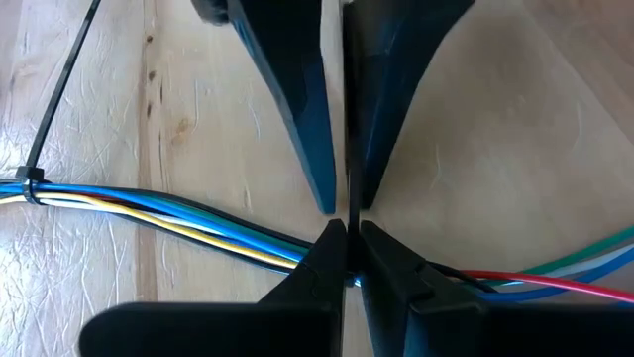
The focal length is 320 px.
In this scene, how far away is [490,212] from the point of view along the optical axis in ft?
0.339

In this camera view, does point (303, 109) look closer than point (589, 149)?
Yes

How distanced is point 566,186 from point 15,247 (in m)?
0.213

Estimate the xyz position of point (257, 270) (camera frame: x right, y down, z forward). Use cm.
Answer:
(-2.2, 3.1, 11.4)

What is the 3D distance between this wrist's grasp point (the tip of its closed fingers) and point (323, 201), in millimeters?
15

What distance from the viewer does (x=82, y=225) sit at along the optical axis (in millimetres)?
132

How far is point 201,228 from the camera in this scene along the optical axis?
0.412 ft

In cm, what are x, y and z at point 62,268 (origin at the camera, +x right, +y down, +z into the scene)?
(-10.2, 3.5, 12.6)

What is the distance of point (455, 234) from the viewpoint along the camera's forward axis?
103 mm

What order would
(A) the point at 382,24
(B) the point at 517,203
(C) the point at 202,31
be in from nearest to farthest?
(A) the point at 382,24 → (B) the point at 517,203 → (C) the point at 202,31

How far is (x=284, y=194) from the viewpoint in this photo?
0.122m

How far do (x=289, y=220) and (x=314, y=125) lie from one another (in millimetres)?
42

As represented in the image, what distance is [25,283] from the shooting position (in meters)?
0.127

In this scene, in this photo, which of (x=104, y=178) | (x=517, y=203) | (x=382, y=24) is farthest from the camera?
(x=104, y=178)

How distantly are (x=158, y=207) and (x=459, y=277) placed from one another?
0.382 feet

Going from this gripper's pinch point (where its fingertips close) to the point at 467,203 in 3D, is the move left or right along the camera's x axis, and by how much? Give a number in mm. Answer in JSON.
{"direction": "right", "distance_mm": 39}

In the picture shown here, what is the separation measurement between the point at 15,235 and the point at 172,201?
2.83 inches

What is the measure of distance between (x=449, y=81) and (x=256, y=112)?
0.081m

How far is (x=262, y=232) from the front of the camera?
12.0 centimetres

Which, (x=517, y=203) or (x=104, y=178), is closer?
(x=517, y=203)

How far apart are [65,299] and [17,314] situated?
2.1 cm

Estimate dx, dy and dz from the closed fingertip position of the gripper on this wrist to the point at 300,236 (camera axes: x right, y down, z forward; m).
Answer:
(-0.017, 0.001, 0.007)

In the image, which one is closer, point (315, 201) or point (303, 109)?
point (303, 109)

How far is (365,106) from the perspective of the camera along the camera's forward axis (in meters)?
0.090

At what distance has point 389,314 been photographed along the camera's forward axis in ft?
0.225

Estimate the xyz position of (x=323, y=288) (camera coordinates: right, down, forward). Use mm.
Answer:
(1, 20, 62)

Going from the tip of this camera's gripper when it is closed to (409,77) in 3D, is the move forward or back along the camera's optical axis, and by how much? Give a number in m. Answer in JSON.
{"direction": "back", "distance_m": 0.025}
